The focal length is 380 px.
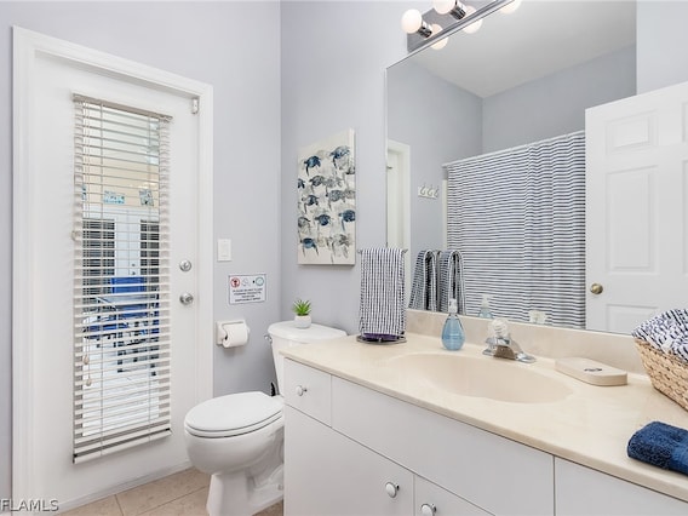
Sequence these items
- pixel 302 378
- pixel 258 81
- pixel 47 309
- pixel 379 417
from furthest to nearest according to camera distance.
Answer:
pixel 258 81
pixel 47 309
pixel 302 378
pixel 379 417

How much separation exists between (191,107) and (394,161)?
118cm

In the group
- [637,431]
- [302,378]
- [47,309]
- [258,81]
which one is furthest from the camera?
[258,81]

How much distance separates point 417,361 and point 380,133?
1014mm

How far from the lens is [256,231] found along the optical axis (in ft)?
7.40

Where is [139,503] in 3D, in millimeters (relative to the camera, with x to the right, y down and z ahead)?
(-918, 1107, 1767)

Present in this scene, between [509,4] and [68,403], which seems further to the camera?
[68,403]

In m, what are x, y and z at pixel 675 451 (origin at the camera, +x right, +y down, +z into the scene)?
(0.48, 0.28, 0.54)

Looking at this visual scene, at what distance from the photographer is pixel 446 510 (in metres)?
0.82

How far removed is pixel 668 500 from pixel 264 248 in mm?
2032

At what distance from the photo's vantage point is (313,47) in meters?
2.11

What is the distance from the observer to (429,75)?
152 cm

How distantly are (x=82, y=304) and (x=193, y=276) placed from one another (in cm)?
49

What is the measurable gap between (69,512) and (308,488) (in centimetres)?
123

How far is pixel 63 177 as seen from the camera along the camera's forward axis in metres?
1.73

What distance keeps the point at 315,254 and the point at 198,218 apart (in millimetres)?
652

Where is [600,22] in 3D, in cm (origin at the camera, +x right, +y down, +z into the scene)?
(74, -68, 107)

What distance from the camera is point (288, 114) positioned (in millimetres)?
2287

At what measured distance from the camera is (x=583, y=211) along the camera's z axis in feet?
3.53

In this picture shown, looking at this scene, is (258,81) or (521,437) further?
(258,81)

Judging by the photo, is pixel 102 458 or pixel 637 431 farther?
pixel 102 458

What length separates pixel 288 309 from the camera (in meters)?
2.28

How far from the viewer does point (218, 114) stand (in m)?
2.12
